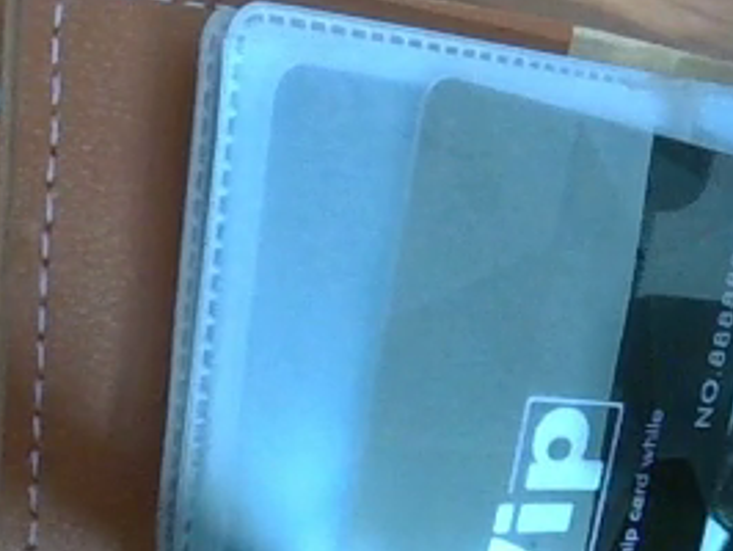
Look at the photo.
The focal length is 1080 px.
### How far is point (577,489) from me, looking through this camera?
11.5 centimetres

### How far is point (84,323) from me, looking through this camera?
8.4 centimetres

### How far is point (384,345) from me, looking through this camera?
9.8 centimetres

